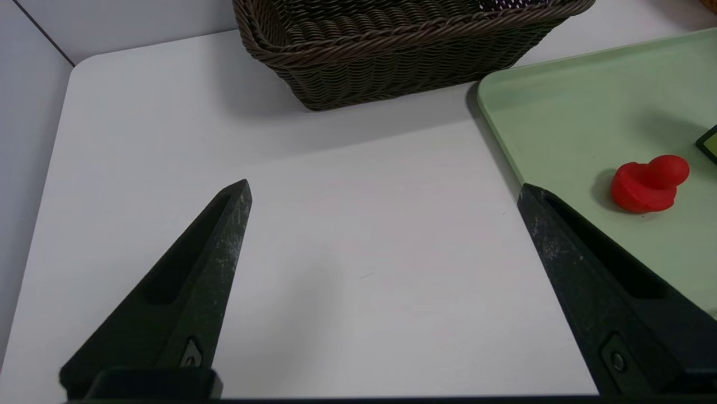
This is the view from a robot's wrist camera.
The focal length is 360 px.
### I want to know how far the tray at pixel (560, 111) is from the red toy duck at pixel (649, 183).
About 4.2 in.

### I want to know how far point (369, 340) is from point (605, 138).
About 11.2 in.

### I want to know how far point (417, 247) is from point (310, 92).
About 6.7 in.

### I want to know how far point (449, 60) is from point (627, 161).
About 7.3 in.

### Distance of point (605, 138) from the lens?
About 13.2 in.

### Which of point (449, 60) and the red toy duck at pixel (649, 183) is at the front, depth-wise?
The red toy duck at pixel (649, 183).

### From the camera's point of view, which is nearer: point (369, 340) or point (381, 72)?
Point (369, 340).

### From where this photo was taken, how far away is point (417, 247)?
About 11.5 in.

